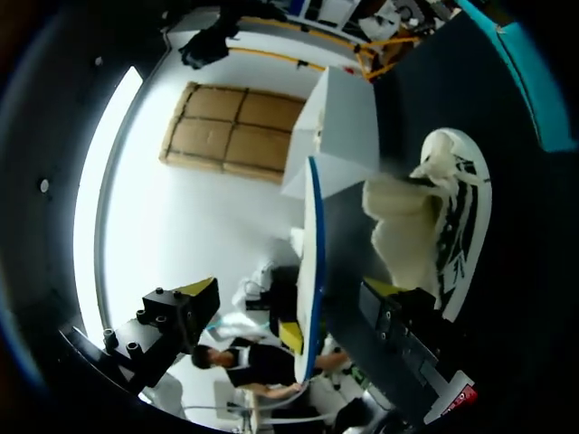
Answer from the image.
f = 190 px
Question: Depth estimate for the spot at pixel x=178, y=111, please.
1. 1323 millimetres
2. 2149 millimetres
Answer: 1

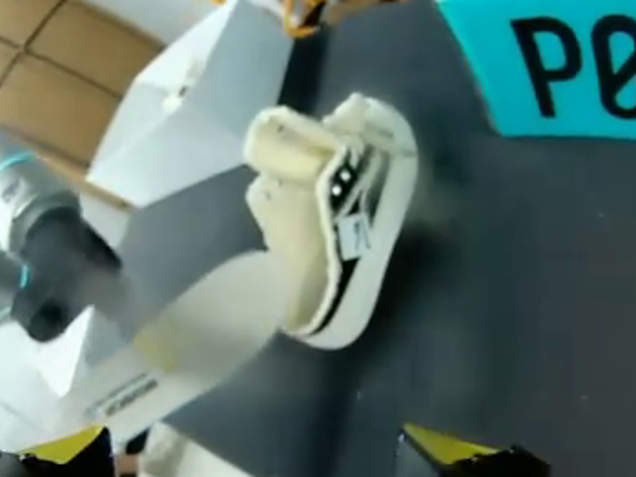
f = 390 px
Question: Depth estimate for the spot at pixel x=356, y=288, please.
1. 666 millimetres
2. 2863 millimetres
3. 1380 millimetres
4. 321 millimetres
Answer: 4

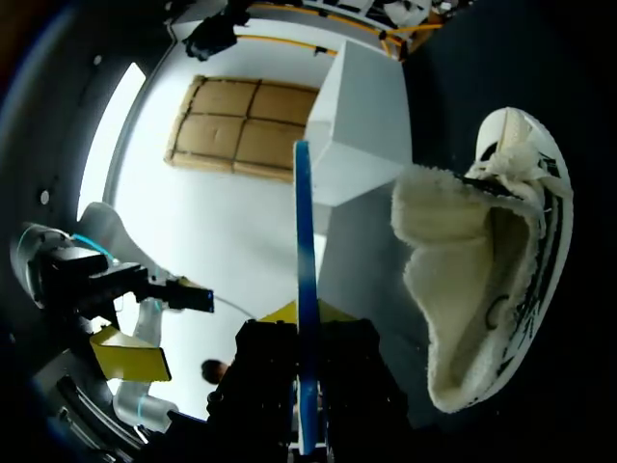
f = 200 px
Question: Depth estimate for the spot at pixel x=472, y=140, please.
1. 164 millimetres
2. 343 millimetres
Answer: 1

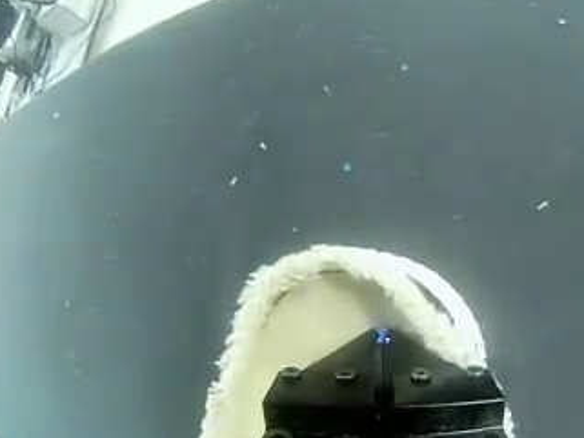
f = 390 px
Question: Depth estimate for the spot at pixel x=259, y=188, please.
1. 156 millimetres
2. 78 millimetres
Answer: 1

